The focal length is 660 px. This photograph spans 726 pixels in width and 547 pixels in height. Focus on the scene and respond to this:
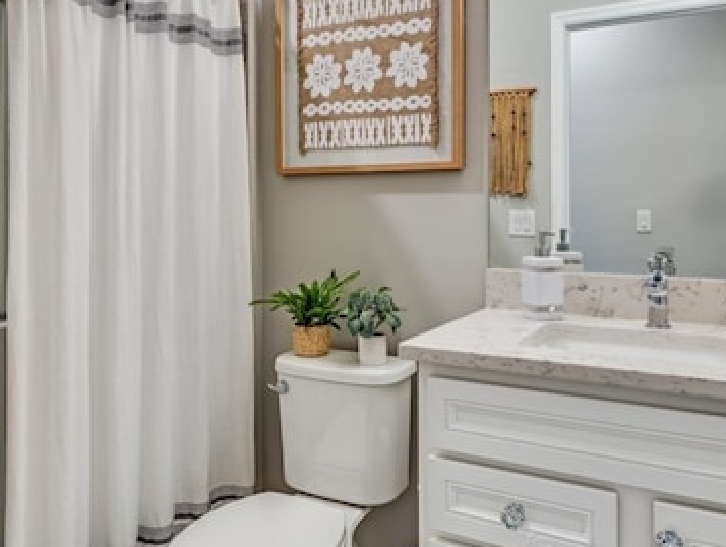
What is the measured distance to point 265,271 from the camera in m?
2.20

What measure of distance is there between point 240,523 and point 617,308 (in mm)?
1054

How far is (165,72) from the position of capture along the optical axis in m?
1.67

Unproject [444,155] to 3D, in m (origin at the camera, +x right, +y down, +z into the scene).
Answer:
(0.23, -0.34, 1.85)

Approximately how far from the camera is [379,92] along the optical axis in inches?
75.9

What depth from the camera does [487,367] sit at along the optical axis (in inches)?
51.4

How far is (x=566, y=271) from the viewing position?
173 cm

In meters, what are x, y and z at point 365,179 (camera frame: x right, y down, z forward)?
(0.00, -0.29, 1.99)

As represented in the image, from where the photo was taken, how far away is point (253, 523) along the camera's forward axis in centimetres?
160

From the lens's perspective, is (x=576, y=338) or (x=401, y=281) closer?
(x=576, y=338)

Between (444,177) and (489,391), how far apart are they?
2.45 feet

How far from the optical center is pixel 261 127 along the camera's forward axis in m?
2.13

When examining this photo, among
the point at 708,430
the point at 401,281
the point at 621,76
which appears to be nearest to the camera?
the point at 708,430

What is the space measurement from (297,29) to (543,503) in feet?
4.97

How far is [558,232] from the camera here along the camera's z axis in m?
1.74

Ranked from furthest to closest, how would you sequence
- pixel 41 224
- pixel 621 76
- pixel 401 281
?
pixel 401 281
pixel 621 76
pixel 41 224

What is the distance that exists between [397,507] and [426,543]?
0.60 m

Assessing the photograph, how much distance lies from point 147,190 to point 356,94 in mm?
697

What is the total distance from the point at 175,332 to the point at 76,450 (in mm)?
420

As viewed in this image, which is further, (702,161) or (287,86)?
(287,86)

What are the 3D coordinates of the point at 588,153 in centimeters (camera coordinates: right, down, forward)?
(58, -32, 171)

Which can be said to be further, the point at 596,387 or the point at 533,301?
the point at 533,301

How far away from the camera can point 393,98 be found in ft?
6.24
